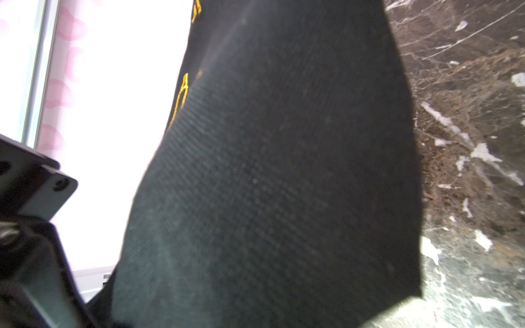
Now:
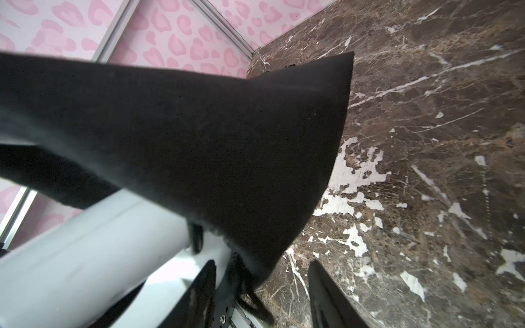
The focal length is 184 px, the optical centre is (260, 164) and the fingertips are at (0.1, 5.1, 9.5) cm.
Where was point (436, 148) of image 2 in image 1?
[456, 74]
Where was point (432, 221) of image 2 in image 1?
[448, 170]
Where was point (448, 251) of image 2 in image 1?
[468, 205]
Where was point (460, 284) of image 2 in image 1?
[484, 242]
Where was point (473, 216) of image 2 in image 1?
[505, 157]
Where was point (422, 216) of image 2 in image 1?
[436, 166]
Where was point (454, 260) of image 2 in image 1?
[477, 215]
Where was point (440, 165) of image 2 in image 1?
[460, 97]
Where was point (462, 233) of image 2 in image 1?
[488, 181]
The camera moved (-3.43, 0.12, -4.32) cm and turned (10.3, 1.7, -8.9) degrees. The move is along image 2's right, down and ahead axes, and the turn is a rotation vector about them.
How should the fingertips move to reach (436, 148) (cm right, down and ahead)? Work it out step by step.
In image 1: (456, 74)
Lens distortion: small
Without the rotation = (456, 74) rotated by (-10.3, -1.7, 8.9) degrees = (443, 142)
Parallax in x = 443 - 436 = 7 px, too small to triangulate
Depth by eye ≈ 23.0 cm
Right of the camera = (x - centre x) × depth / focal length = (436 - 260) × 23.0 / 184 = 22.0 cm
Down from the camera = (y - centre y) × depth / focal length = (148 - 164) × 23.0 / 184 = -2.0 cm
From the fingertips = (right, down, depth) - fingertips = (22.0, -2.0, 23.0) - (0.1, 5.1, 9.5) = (21.9, -7.1, 13.5) cm
Between the fingers? no
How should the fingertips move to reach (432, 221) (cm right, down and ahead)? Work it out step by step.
In image 1: (448, 170)
Lens distortion: small, but non-square pixels can throw off triangulation
Depth by eye ≈ 21.1 cm
Right of the camera ≈ 19.7 cm
Down from the camera ≈ 6.1 cm
From the fingertips = (right, down, depth) - fingertips = (19.7, 6.1, 21.1) - (0.1, 5.1, 9.5) = (19.6, 1.0, 11.6) cm
Between the fingers? no
